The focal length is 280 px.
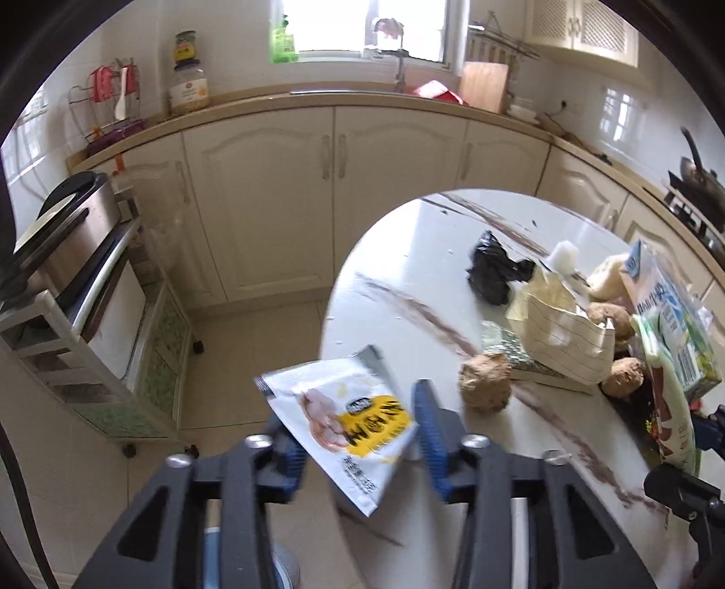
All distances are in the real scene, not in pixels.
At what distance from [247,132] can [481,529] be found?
82.3 centimetres

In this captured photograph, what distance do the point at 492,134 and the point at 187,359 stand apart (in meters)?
1.250

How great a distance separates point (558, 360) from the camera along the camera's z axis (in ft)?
0.387

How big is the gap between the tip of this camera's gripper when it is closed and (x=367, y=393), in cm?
2.2

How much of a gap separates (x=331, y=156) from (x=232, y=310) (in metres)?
0.668

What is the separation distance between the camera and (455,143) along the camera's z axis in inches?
29.34

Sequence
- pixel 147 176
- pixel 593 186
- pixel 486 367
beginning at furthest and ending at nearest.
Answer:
pixel 593 186 > pixel 147 176 > pixel 486 367

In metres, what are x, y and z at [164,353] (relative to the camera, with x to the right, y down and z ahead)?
(-0.567, 0.103, 0.659)

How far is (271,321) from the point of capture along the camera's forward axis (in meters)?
1.050

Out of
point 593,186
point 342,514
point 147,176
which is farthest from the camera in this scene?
point 593,186

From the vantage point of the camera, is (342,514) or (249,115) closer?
(342,514)

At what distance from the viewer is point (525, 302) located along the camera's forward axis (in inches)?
4.92

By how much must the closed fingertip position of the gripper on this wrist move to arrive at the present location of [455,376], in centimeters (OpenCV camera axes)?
(4.8, -0.2, 1.7)

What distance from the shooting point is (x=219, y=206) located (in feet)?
2.332

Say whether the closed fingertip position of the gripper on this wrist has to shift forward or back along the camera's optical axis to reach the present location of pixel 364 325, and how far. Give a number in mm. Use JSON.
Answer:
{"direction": "forward", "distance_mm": 39}

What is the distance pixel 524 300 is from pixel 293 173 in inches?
29.90

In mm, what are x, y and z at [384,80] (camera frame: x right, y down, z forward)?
(85, -1057, 960)

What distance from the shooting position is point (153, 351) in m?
0.599

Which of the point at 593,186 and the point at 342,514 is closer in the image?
the point at 342,514

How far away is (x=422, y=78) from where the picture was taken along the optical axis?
0.939m

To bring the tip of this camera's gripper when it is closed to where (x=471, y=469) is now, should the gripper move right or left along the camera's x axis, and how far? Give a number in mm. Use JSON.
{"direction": "right", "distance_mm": 31}

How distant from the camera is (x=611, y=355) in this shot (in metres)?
0.110

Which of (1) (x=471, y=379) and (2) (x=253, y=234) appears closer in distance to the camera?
(1) (x=471, y=379)

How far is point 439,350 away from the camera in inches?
6.28

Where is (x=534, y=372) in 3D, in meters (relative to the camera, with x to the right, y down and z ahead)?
(0.098, 0.033, 0.145)

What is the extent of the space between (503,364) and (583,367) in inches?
1.92

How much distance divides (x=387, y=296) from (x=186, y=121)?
0.752 m
